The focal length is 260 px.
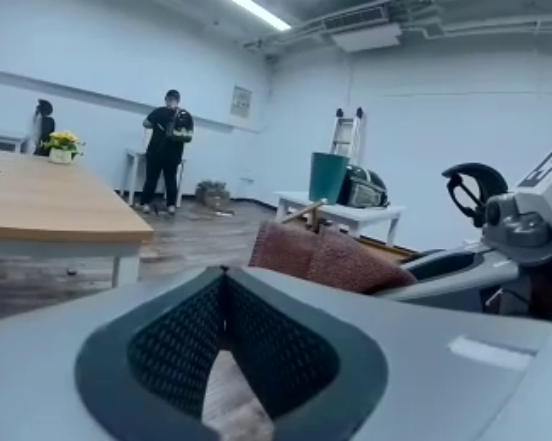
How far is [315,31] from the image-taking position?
10.453 feet

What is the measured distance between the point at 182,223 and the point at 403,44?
3.890 metres

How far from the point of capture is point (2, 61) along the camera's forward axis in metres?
1.516

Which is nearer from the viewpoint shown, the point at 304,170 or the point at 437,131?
the point at 437,131

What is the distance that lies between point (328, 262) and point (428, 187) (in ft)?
11.708

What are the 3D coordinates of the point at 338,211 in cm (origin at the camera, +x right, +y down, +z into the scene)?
(33.0, -4.2, 138.3)

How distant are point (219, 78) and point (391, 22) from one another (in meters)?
2.813

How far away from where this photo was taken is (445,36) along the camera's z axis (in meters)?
2.361

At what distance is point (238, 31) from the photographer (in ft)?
11.082

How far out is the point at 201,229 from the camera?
115.35 inches

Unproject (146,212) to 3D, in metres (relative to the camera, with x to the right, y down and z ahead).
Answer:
(-1.611, -0.036, 3.008)

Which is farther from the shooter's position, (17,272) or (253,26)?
(253,26)

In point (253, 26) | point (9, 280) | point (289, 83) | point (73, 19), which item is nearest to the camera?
point (9, 280)

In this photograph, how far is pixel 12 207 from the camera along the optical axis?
0.409 meters

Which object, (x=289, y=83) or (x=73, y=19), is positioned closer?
(x=73, y=19)

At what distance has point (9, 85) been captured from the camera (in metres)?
1.735

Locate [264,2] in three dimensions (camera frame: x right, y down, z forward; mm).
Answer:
(-32, -2824, 2580)

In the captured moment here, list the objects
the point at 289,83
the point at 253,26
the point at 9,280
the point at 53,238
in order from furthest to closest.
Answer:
the point at 289,83 > the point at 253,26 > the point at 9,280 > the point at 53,238

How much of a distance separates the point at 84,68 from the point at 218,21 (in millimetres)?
2155

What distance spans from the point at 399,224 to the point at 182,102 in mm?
3641

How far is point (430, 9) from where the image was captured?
217.7cm

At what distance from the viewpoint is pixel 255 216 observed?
420.7 centimetres

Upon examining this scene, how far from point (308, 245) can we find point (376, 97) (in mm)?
3943
